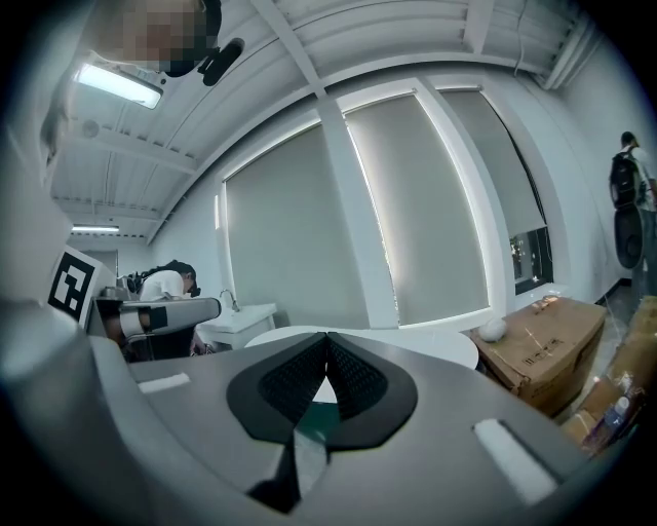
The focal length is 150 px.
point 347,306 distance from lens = 127.0 cm
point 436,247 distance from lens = 102.2 cm
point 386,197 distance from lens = 113.9 cm
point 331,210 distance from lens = 130.0 cm
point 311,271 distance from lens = 137.5 cm
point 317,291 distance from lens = 135.7 cm
